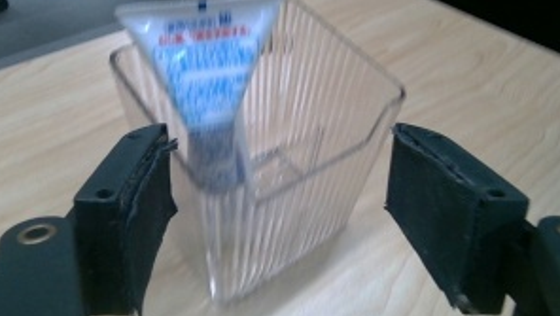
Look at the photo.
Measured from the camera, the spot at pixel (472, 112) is 35.7 cm away.
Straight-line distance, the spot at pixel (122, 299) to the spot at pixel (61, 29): 161.4 cm.
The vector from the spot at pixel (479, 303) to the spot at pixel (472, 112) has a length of 30.9 cm.
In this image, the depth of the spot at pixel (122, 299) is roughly 7.3 cm.
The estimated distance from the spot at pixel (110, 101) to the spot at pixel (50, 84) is 6.1 cm.
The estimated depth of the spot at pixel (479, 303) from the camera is 8.0 cm.
